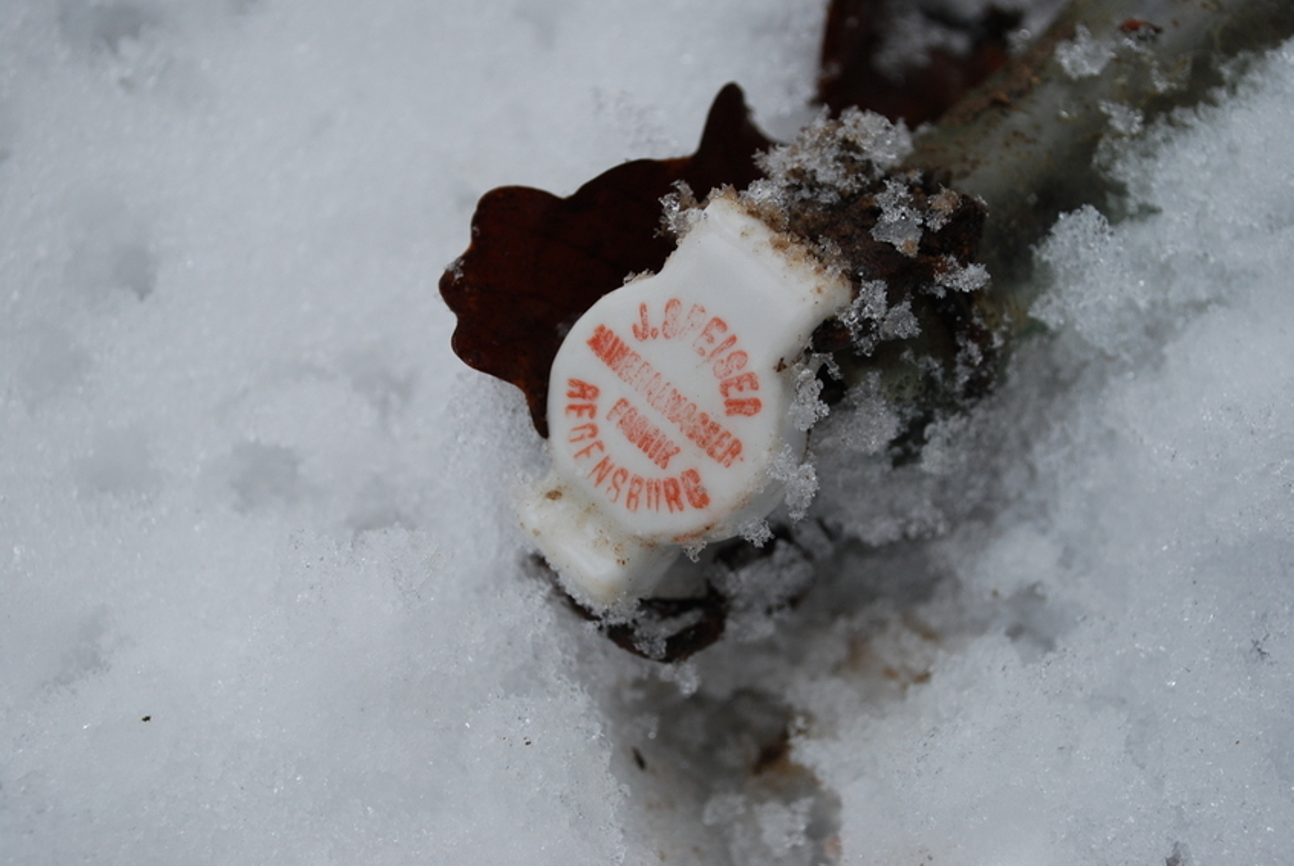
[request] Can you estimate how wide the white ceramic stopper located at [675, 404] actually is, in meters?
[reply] 0.026 meters
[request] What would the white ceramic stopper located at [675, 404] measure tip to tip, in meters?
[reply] 0.040 meters
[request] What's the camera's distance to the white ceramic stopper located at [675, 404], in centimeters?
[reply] 13.1 centimeters
